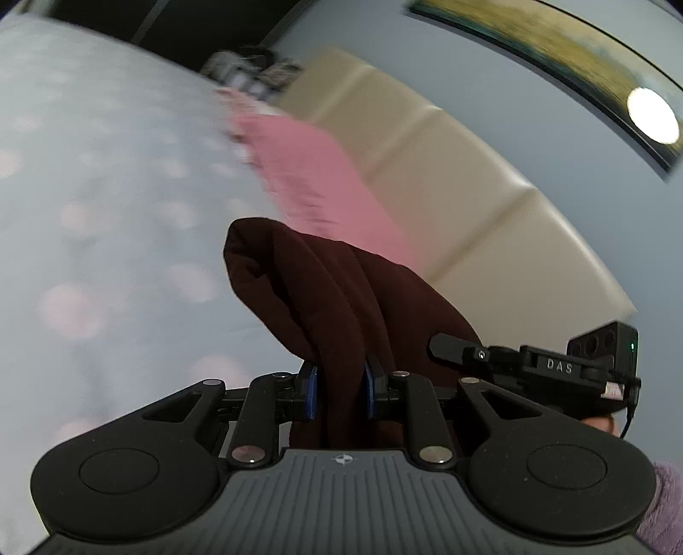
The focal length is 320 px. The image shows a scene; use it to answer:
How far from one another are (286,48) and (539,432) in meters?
2.57

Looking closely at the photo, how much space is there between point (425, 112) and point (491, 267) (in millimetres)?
623

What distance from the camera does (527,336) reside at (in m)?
0.77

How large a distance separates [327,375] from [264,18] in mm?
2506

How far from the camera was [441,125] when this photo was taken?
0.99m

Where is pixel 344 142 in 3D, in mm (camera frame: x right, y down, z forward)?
(7, -594, 1238)

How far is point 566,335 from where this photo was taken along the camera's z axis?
699 millimetres

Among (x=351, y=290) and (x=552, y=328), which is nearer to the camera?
(x=351, y=290)

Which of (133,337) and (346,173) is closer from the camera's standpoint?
(133,337)

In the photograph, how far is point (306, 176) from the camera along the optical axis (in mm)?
814

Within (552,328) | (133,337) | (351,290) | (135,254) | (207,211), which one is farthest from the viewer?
(552,328)

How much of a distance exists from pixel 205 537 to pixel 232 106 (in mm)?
1387

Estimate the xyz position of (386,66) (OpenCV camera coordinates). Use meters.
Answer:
(0.212, -1.069, 1.285)

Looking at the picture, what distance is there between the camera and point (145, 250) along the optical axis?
1.201 feet

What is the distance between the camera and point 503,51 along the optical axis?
0.93m

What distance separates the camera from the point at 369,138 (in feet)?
3.83

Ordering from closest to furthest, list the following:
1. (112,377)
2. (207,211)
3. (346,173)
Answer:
(112,377) < (207,211) < (346,173)

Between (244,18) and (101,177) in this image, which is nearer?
(101,177)

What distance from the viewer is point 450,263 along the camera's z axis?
92.7 centimetres

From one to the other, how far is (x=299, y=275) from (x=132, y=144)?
59.7 cm

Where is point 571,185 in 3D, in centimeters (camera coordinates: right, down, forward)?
(73.9, -32.1, 79.8)

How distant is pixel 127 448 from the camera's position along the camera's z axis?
0.05 m

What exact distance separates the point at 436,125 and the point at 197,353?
3.446 feet
